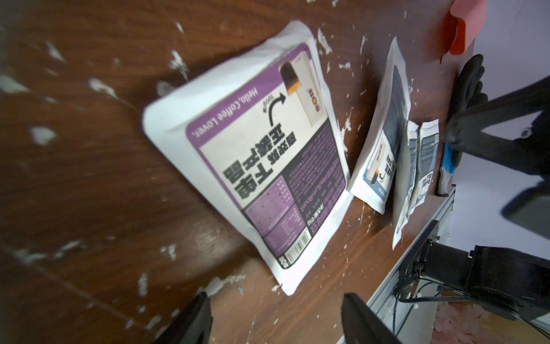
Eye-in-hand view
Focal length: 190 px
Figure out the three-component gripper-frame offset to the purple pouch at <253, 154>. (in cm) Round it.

Move the gripper 1 cm left, 6 cm up and 2 cm forward.

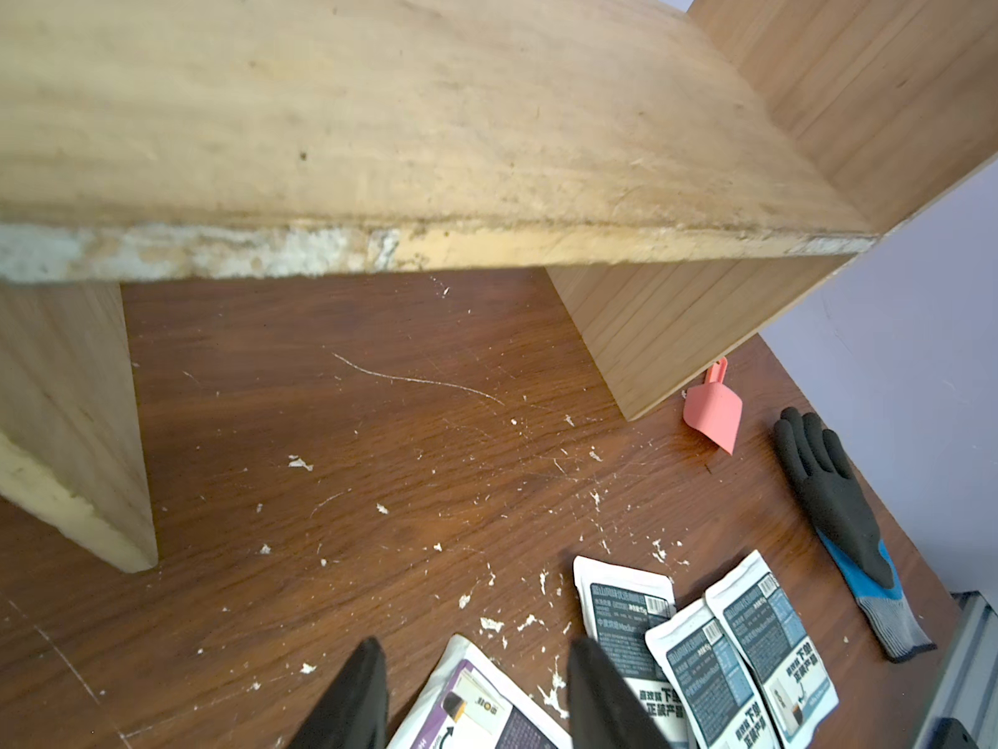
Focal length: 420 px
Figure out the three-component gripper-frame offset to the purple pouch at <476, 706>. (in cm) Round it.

Move the gripper 0 cm right, 17 cm down and 8 cm forward.

